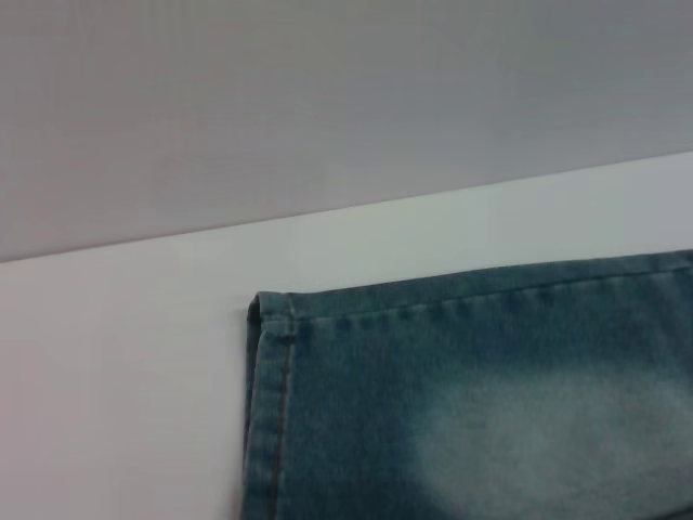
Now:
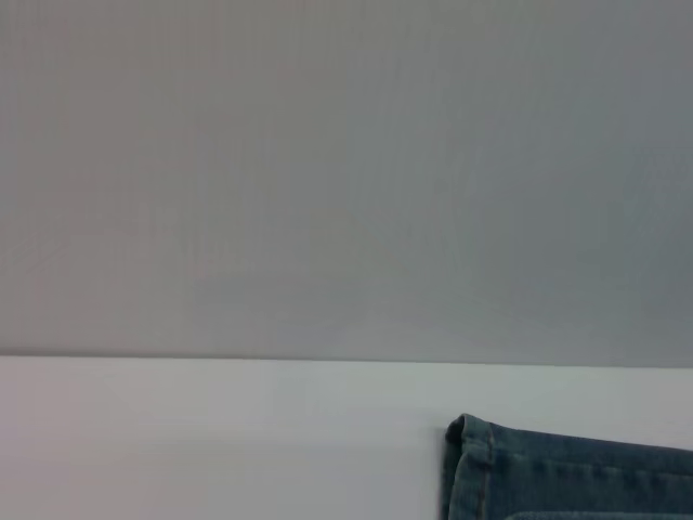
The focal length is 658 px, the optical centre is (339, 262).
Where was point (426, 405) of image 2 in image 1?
[299, 272]
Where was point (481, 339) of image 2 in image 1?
[346, 196]
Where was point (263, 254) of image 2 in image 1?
[78, 147]
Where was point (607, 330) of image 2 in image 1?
[472, 164]
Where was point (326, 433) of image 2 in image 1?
[197, 319]
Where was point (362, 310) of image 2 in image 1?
[211, 189]
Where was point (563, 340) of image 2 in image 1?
[430, 182]
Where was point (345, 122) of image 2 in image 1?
out of view
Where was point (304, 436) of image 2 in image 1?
[175, 326]
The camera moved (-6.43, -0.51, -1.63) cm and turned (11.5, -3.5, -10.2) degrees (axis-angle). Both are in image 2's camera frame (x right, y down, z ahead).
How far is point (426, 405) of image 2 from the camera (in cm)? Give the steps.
Match in image 1: (299, 272)
Lens distortion: small
Without the rotation = (299, 272) rotated by (-11.5, 3.5, 10.2) degrees = (326, 402)
Shift in x = 326 - 426 = -100 px
Pixels from centre = 326 - 339 = -13 px
Depth = (focal length * move right - pixels from centre * move ahead) / shift = (658 * (-6.43) - (-13) * (-1.63)) / (-100) = (-4230.94 - 21.19) / (-100) = -4252.13 / (-100) = 42.5 cm
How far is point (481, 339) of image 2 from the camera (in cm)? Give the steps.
Match in image 1: (346, 196)
Lens distortion: small
Without the rotation = (346, 196) rotated by (-11.5, 3.5, 10.2) degrees = (386, 334)
Shift in x = 386 - 481 = -95 px
Pixels from centre = 386 - 339 = 47 px
Depth = (focal length * move right - pixels from centre * move ahead) / shift = (658 * (-6.43) - 47 * (-1.63)) / (-95) = (-4230.94 - (-76.61)) / (-95) = -4154.33 / (-95) = 43.7 cm
